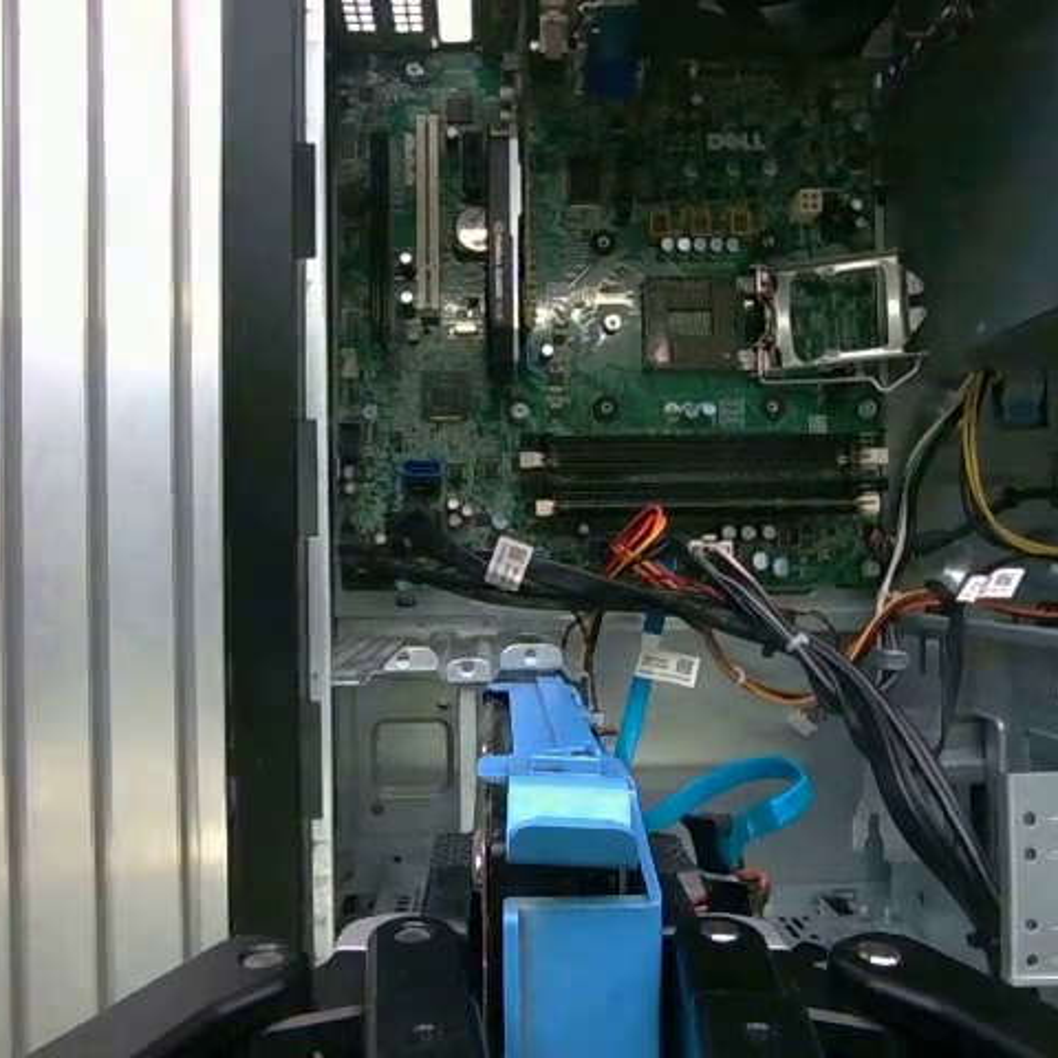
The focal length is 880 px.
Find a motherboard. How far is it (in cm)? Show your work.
Pixel: (552, 243)
Edges: (608, 95), (608, 536)
Size in the image = 536 - 95 = 441 px
True size ≈ 20.1 cm
Depth = focal length · true size / size in the image = 880 · 20.1 / 441 = 40.1 cm
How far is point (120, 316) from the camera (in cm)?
40.6
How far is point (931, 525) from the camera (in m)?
0.40
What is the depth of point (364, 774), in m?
0.40
